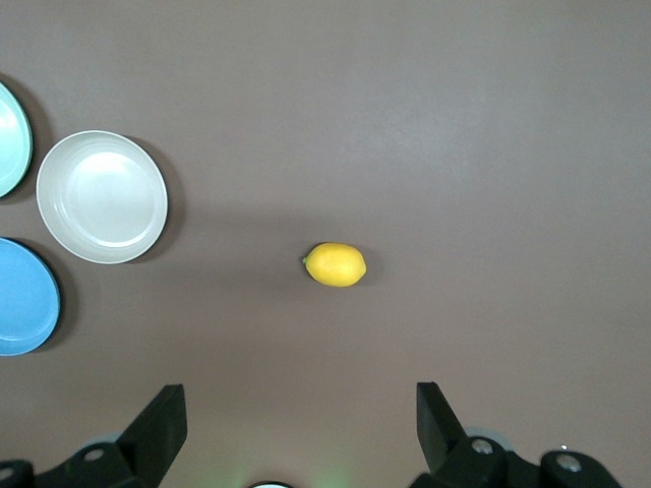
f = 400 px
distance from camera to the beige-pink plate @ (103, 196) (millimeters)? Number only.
597
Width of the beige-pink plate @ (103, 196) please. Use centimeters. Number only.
19.8
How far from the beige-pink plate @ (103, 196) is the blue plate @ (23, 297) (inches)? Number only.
8.7
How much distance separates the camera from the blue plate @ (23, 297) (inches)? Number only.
24.9
